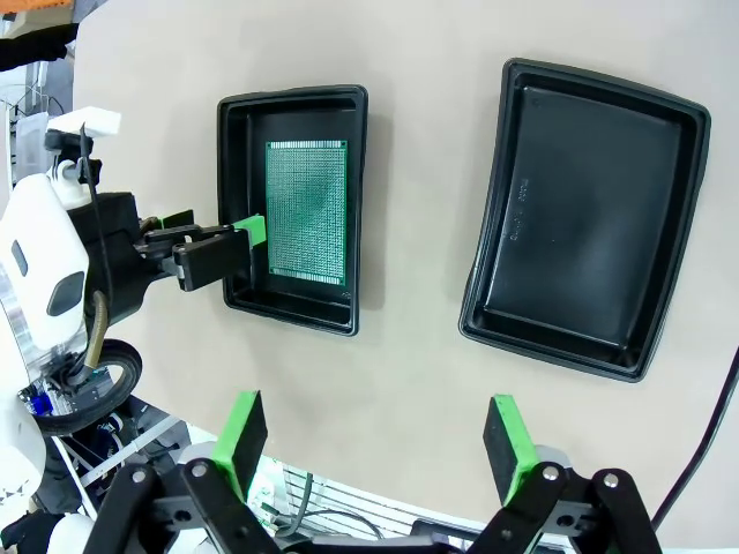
| closest to lens, point [405, 463] or point [486, 19] | point [486, 19] |
| 3D dist point [333, 36] to point [280, 230] | 6.8 inches |
| point [351, 473] depth estimate | 16.3 inches |
| Euclidean distance point [405, 463] to point [631, 233] | 11.3 inches |
| depth at point [280, 230] | 14.1 inches |
